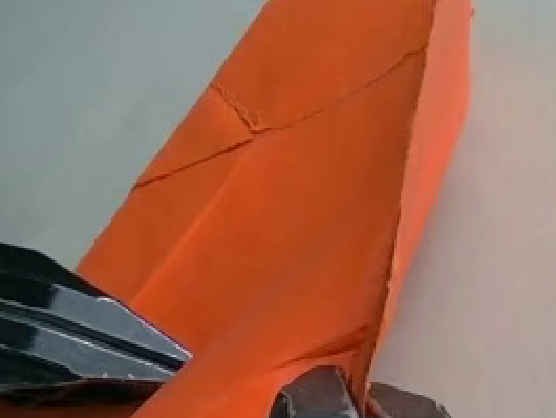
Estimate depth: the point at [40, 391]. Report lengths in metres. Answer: 0.159
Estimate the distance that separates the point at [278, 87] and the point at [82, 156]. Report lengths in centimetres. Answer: 7.7
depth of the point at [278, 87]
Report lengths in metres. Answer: 0.188
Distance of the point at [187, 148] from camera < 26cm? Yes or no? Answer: Yes.
